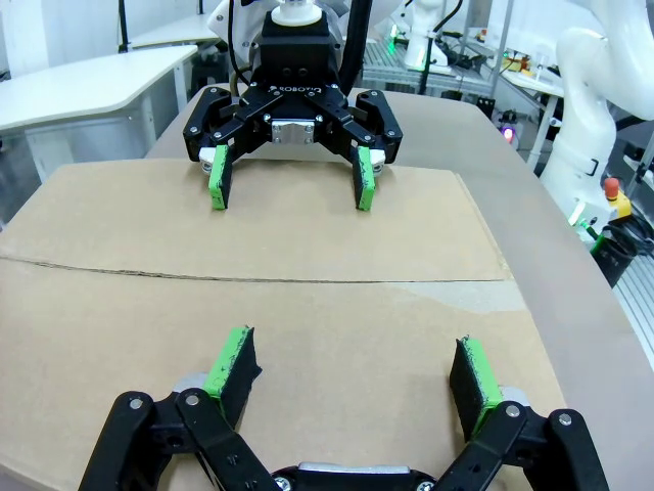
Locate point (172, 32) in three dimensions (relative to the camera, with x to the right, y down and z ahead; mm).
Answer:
(-745, -1051, 1451)

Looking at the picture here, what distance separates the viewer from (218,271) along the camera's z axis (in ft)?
0.616

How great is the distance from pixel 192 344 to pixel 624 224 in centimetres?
90.5

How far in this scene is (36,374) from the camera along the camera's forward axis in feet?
0.394

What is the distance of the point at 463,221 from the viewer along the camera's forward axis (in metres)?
0.233

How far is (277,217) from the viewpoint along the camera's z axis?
0.226 m

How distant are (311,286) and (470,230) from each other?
4.48 inches

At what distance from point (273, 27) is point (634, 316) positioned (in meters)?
0.702

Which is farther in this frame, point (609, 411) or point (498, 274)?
point (609, 411)

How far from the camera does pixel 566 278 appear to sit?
353 mm

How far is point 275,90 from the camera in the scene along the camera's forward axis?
0.259 meters

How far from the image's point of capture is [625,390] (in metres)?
0.247

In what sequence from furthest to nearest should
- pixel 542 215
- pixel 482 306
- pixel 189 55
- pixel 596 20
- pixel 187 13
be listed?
pixel 187 13 > pixel 596 20 > pixel 189 55 > pixel 542 215 > pixel 482 306

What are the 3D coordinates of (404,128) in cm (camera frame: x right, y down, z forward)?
(12.8, -20.5, 58.8)

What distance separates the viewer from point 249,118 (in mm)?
242

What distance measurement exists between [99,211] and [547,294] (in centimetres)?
40.1

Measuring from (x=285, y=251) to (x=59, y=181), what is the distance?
0.641 ft

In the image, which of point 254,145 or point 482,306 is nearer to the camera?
point 482,306

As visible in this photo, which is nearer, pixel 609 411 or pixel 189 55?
pixel 609 411

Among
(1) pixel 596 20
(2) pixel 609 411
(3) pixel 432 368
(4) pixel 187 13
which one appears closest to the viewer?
(3) pixel 432 368

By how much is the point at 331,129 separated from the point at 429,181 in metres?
0.082

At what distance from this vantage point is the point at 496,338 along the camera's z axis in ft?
0.535

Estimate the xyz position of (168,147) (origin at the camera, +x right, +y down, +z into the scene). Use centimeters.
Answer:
(-23.8, -15.4, 50.4)
